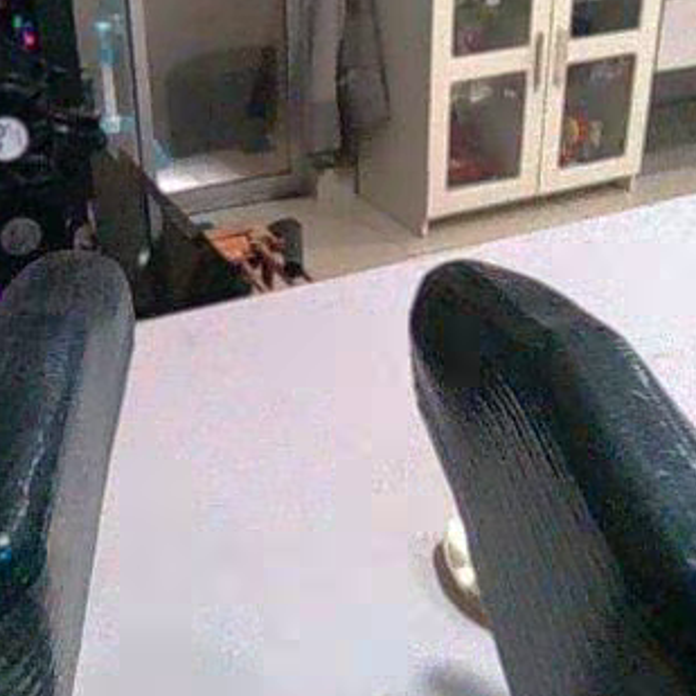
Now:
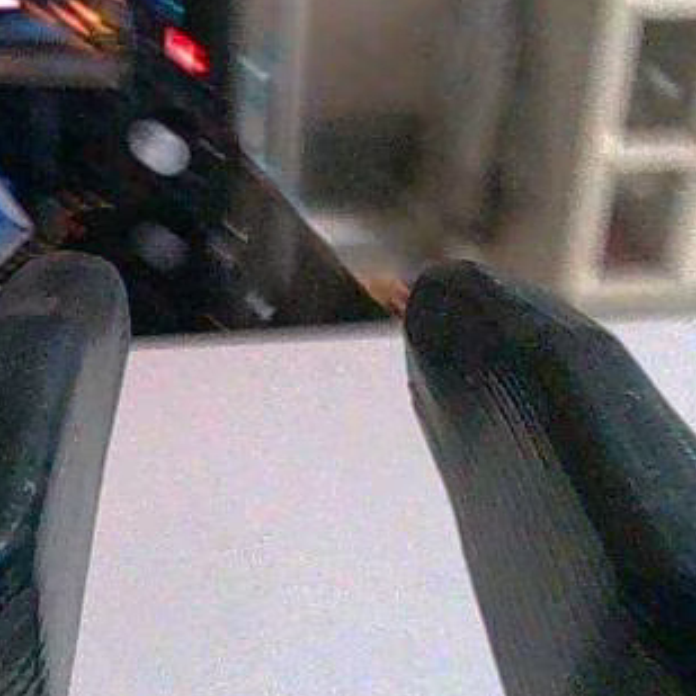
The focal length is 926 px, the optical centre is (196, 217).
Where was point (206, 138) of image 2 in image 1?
[47, 115]
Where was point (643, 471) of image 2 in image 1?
on the gripper
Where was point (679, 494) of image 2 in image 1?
on the gripper
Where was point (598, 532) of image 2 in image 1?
on the gripper
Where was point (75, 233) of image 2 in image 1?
out of view
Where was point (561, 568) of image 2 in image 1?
on the gripper
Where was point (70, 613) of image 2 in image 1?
on the gripper
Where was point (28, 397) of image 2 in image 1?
on the gripper
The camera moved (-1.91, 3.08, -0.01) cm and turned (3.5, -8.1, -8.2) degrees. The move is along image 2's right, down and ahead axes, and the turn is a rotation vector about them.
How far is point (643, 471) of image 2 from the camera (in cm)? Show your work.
Same point in image 1: it moves with the camera, so can't triangulate
Estimated depth ≈ 6.3 cm
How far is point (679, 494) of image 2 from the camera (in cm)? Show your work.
Same point in image 1: it moves with the camera, so can't triangulate
Estimated depth ≈ 6.2 cm
